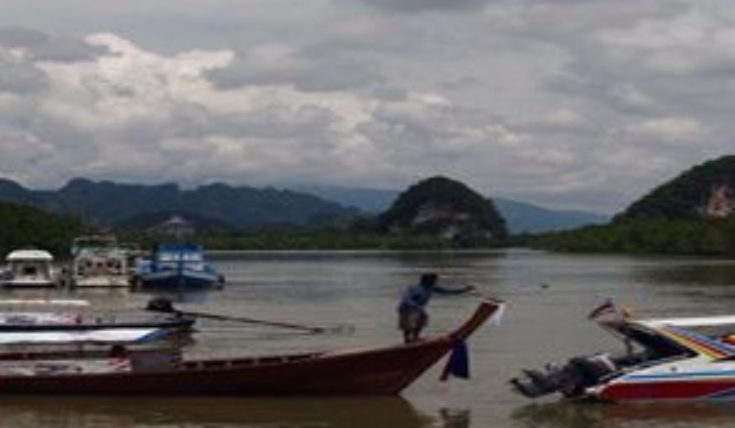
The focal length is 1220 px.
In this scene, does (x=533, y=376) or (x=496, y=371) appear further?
(x=496, y=371)

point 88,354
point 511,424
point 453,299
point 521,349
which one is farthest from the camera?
point 453,299

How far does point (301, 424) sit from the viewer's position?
843 inches

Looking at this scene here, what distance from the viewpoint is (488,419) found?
21973 mm

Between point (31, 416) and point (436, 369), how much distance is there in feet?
32.5

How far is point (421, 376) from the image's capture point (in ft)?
86.3

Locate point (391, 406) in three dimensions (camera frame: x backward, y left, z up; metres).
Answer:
(-23.17, -0.45, -3.61)

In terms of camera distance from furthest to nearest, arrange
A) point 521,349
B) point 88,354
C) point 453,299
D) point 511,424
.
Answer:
1. point 453,299
2. point 521,349
3. point 88,354
4. point 511,424

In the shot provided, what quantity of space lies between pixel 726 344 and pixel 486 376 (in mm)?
6275

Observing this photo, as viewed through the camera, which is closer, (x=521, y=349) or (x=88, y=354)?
(x=88, y=354)

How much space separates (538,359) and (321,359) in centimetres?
1039

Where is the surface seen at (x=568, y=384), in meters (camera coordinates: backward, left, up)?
(-22.88, -3.73, -3.15)

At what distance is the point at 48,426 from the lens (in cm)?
2130

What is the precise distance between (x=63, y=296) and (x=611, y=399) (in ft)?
160

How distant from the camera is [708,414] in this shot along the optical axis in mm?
21599

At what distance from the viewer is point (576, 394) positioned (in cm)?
2282

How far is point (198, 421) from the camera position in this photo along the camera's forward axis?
2178cm

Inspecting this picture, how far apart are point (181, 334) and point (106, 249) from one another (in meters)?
39.0

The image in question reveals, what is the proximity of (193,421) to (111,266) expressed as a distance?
55125mm

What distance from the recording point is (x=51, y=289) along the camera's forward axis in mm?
70078

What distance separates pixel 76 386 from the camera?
2382 cm

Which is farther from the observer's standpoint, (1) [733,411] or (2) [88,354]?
(2) [88,354]

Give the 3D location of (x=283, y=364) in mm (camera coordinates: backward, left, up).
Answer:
(-23481, 1598, -2858)
